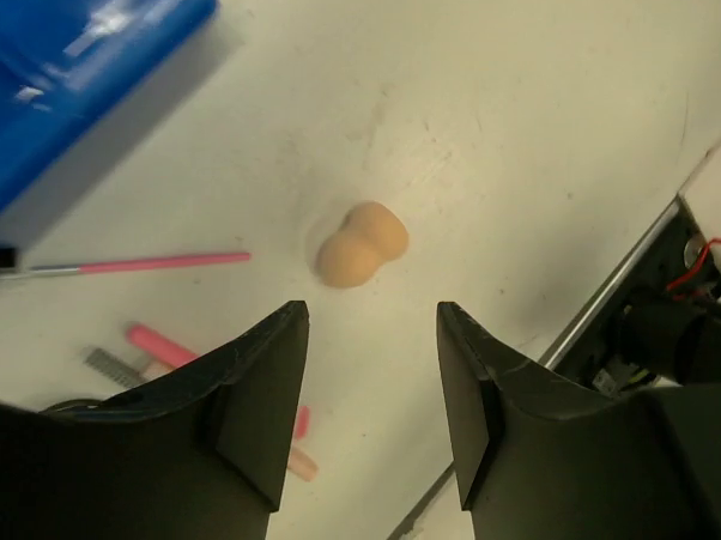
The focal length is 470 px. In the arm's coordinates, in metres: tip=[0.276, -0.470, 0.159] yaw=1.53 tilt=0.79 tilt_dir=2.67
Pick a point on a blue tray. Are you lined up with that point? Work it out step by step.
Blue tray: pixel (86, 30)
Spot straight below the gripper: (285, 247)
Gap right in the picture ≈ -0.087 m
Gap up in the picture ≈ 0.109 m
Picture right, in the arm's axes = (cos(yaw), sin(yaw)) = (cos(1.53), sin(1.53)) = (0.041, 0.999)
Picture up, in the arm's axes = (-sin(yaw), cos(yaw)) = (-0.999, 0.041)
Move = gap right · picture right + gap up · picture up = -0.087 · (0.041, 0.999) + 0.109 · (-0.999, 0.041) = (-0.112, -0.082) m
New position = tip + move = (0.276, -0.470) + (-0.112, -0.082) = (0.164, -0.552) m
Length of the move = √((-0.112)² + (-0.082)²) = 0.139 m
Lined up (within 0.02 m)? 0.139 ≥ 0.02, so no
